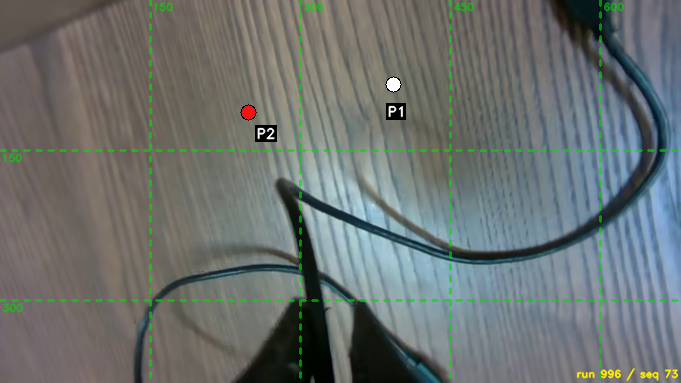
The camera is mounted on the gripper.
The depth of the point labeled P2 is 21.4 cm.
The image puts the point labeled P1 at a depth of 19.0 cm.
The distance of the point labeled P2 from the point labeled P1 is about 9.0 cm.
